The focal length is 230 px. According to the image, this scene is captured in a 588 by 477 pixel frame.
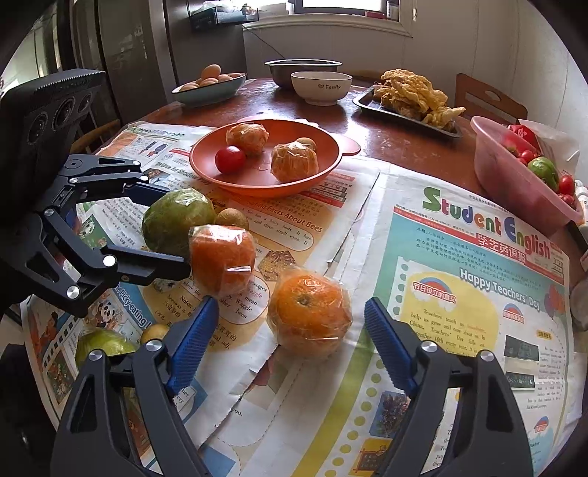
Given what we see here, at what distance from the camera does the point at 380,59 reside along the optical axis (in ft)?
2.62

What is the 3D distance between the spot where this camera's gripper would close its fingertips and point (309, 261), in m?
0.03

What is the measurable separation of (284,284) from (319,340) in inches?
1.17

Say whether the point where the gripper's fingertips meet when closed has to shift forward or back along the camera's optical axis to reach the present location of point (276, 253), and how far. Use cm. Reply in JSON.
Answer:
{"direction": "forward", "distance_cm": 2.4}

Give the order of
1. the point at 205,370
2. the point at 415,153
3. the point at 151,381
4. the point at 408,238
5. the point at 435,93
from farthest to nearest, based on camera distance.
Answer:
the point at 435,93 → the point at 415,153 → the point at 408,238 → the point at 205,370 → the point at 151,381

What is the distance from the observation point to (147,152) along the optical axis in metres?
0.28

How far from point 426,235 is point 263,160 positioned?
0.17 meters

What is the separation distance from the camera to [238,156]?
0.20m

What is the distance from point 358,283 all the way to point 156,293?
137mm

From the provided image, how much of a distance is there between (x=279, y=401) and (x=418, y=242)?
0.14m

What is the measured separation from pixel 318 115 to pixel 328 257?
280 mm

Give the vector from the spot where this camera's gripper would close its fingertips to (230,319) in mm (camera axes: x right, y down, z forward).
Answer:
(-36, 9, -6)

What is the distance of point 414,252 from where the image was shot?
0.15m

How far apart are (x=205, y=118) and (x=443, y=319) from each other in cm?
44.5

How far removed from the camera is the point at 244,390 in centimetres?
9.7

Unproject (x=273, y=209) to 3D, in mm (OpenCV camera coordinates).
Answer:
(-14, -26, 180)

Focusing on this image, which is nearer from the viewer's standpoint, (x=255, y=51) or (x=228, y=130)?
(x=228, y=130)

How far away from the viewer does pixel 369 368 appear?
0.10 metres

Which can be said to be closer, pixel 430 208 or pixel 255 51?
pixel 430 208

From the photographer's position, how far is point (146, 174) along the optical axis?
0.23m

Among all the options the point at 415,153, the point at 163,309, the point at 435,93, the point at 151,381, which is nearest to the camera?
the point at 151,381

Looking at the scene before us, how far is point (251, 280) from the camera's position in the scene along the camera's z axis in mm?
140

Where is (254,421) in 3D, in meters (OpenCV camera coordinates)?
(-0.019, 0.091, 0.087)

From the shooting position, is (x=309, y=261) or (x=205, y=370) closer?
(x=205, y=370)

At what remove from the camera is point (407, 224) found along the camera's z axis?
0.538 feet

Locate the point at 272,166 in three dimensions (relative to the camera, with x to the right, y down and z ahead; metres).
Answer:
(-0.016, -0.064, 0.182)

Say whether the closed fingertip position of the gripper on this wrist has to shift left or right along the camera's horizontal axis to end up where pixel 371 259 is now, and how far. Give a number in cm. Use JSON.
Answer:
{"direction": "right", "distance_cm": 5.3}
